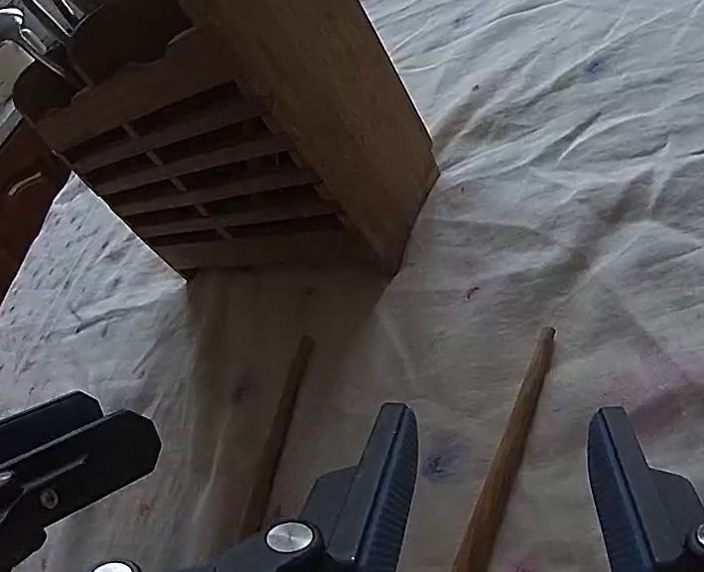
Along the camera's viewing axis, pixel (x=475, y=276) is 20.9cm out.
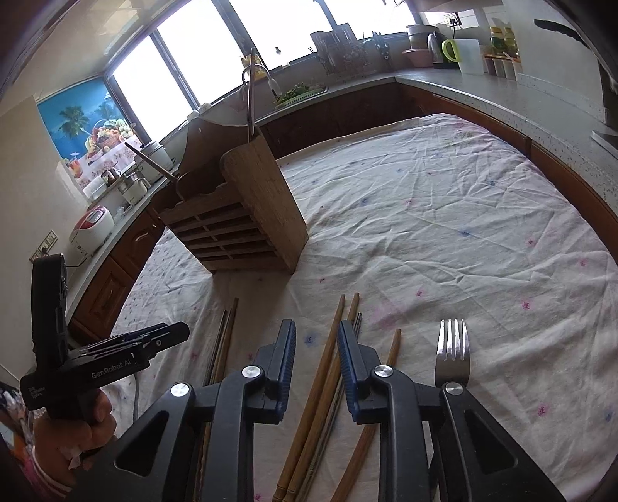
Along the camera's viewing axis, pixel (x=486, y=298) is 14.7cm out.
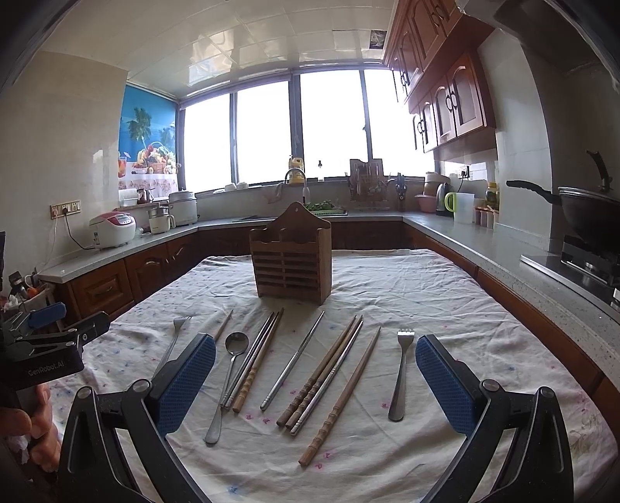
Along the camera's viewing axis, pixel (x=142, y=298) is 106.3cm out.
